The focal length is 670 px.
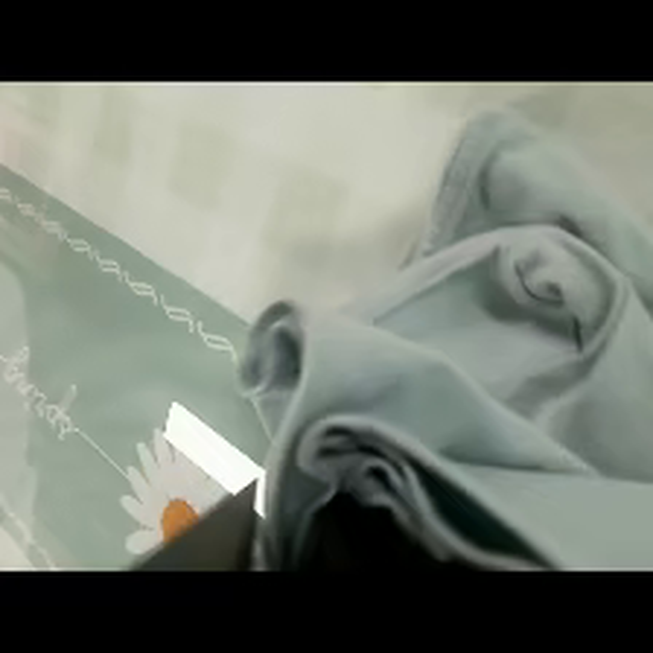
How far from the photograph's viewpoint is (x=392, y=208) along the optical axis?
27.6 cm

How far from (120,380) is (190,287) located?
9.2 cm

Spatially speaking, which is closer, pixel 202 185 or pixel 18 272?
pixel 202 185

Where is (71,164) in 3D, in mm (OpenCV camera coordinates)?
(-137, -128, 433)

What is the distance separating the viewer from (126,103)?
0.387 m

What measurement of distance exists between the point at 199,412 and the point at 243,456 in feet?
0.128

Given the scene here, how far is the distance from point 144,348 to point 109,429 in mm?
69

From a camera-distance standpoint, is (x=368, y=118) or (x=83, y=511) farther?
(x=83, y=511)

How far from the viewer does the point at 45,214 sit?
0.462 m

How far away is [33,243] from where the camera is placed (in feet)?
1.565

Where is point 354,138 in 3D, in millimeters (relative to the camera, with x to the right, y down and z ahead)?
(30, -95, 284)

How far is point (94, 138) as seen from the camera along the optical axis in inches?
16.27

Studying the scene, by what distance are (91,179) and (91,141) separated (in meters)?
0.023

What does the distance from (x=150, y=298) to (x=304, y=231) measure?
0.406ft

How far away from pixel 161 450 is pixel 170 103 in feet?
0.642

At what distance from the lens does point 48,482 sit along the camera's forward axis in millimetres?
495

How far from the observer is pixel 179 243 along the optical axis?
14.50 inches

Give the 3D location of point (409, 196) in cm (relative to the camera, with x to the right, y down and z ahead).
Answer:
(5.1, -6.7, 27.0)

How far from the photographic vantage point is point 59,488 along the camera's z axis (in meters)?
0.483

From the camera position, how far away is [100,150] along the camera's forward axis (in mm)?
410

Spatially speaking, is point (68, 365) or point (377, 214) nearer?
point (377, 214)
